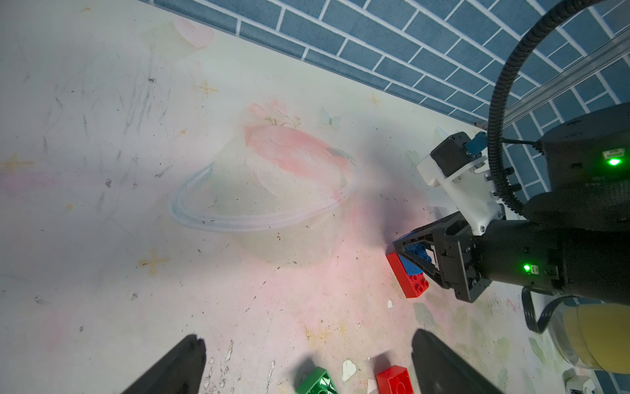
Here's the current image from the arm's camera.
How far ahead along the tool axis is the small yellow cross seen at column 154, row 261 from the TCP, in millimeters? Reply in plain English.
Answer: Ignoring sideways offset, the small yellow cross seen at column 154, row 261 is ahead of the fingertips along the approach axis by 101 mm.
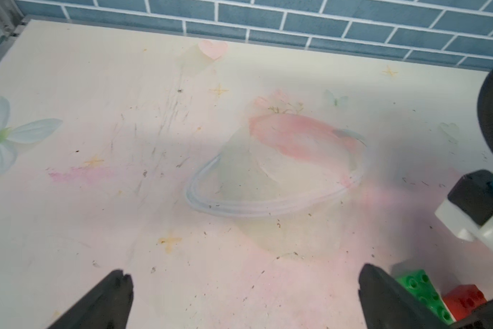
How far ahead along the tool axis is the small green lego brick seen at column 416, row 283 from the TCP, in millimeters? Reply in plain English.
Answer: Ignoring sideways offset, the small green lego brick seen at column 416, row 283 is ahead of the fingertips along the approach axis by 97 mm.
